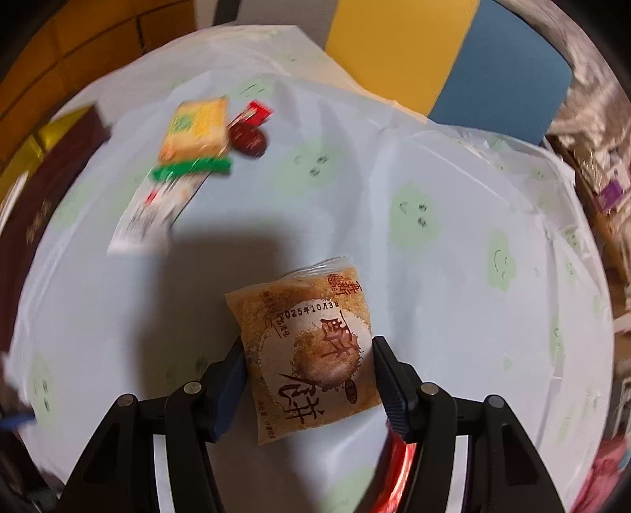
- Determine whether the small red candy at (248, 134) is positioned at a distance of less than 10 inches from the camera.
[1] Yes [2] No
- [1] Yes
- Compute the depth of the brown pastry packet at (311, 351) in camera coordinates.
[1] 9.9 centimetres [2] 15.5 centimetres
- [1] 9.9 centimetres
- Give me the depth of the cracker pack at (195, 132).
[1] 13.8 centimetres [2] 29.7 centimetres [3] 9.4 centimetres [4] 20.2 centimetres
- [1] 13.8 centimetres
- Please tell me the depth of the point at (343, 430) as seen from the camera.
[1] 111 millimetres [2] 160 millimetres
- [1] 111 millimetres
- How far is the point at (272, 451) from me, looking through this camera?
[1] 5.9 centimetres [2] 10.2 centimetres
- [2] 10.2 centimetres
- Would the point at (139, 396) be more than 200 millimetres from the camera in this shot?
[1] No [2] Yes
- [1] No
